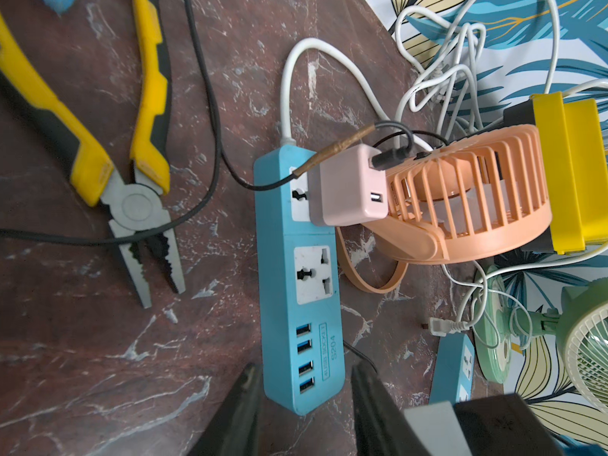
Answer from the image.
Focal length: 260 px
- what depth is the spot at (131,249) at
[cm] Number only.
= 11.7
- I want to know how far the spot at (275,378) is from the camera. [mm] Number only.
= 162
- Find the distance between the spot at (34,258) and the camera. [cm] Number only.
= 10.7
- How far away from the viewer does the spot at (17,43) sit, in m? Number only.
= 0.109
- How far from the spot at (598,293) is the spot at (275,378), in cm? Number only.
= 50.6
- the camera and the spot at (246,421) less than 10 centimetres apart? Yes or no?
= yes
